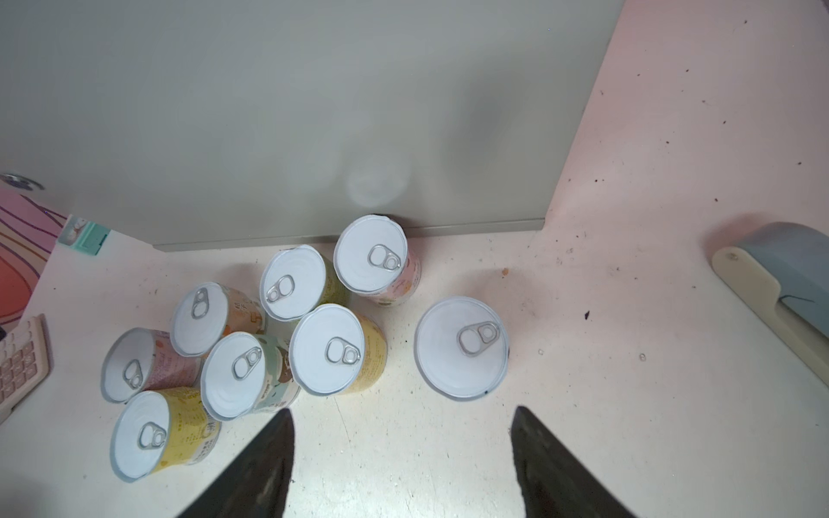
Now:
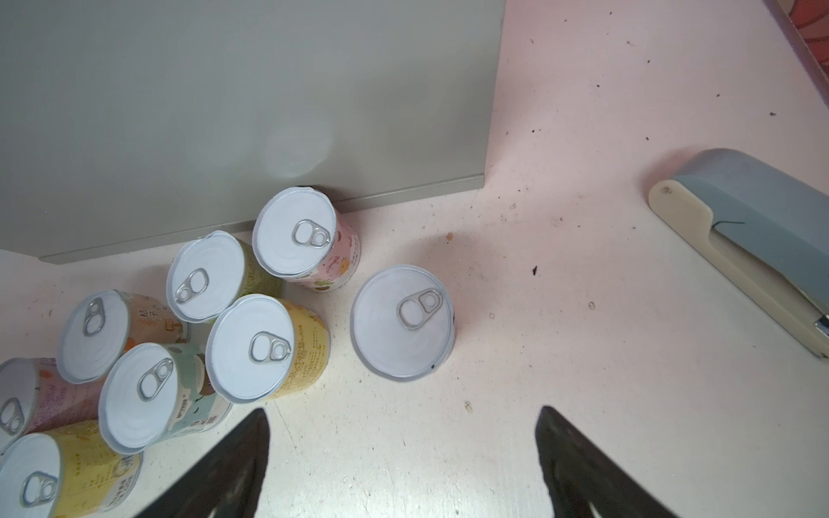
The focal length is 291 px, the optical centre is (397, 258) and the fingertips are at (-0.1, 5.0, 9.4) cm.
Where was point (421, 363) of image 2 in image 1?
[475, 387]
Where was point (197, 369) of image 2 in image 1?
[277, 360]
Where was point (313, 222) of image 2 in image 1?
[387, 248]
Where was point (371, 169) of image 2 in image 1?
[441, 206]
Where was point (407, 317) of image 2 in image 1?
[466, 344]
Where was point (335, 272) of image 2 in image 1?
[399, 292]
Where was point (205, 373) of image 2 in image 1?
[283, 364]
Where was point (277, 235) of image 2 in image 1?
[355, 255]
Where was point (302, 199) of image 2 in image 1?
[378, 226]
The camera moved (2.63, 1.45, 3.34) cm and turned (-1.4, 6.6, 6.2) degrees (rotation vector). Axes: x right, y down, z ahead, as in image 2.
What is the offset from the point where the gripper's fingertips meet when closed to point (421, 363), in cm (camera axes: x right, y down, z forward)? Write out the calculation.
In image 1: (475, 387)
Lens distortion: small
Corrected for the turn = (475, 387) rotated by (1.4, -6.6, -6.2) degrees = (452, 368)
Parallax in x = 452 - 421 = 31 px
Pixels from centre = 452 - 397 = 55 px
Depth = (focal length · move right - pixels from centre · move ahead) / parallax = (291 · 2.63 - 55 · 3.34) / 31 = (765.33 - 183.7) / 31 = 581.63 / 31 = 18.8 cm
Right of the camera ≈ 1.5 cm
Down from the camera ≈ 6.4 cm
From the fingertips = (right, down, depth) - fingertips = (1.5, 6.4, 18.8) - (-0.1, 5.0, 9.4) = (1.6, 1.4, 9.4) cm
Is that point where the fingertips would close? no
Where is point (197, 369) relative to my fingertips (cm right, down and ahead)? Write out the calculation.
In image 1: (277, 360)
Lens distortion: small
Corrected for the turn = (277, 360) rotated by (1.4, -6.6, -6.2) degrees = (249, 372)
Parallax in x = 249 - 197 = 52 px
Pixels from centre = 249 - 397 = -148 px
Depth = (focal length · move right - pixels from centre · move ahead) / parallax = (291 · 2.63 - (-148) · 3.34) / 52 = (765.33 - (-494.32)) / 52 = 1259.65 / 52 = 24.2 cm
Right of the camera ≈ -16.6 cm
Down from the camera ≈ 8.7 cm
From the fingertips = (right, down, depth) - fingertips = (-16.6, 8.7, 24.2) - (-0.1, 5.0, 9.4) = (-16.5, 3.7, 14.8) cm
Is that point where the fingertips would close? no
